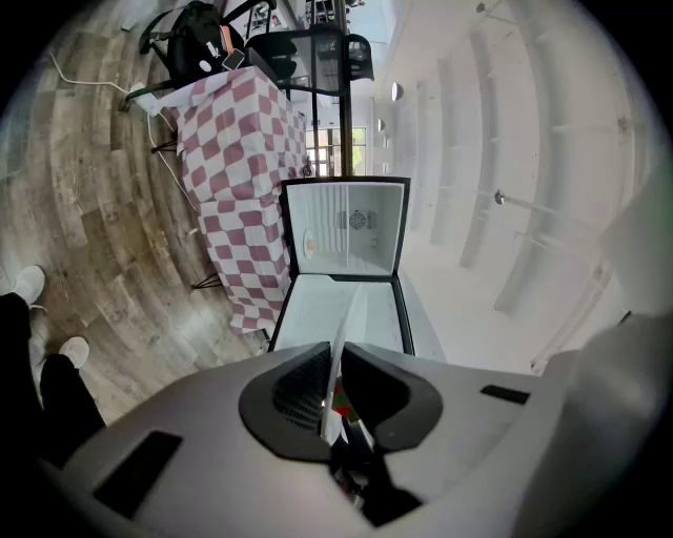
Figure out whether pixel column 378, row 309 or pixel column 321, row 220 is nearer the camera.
pixel column 378, row 309
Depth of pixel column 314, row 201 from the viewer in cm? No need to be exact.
73 cm
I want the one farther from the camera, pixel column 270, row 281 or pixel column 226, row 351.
pixel column 226, row 351
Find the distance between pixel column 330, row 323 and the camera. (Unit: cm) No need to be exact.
52 cm
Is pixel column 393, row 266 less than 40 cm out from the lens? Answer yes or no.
no
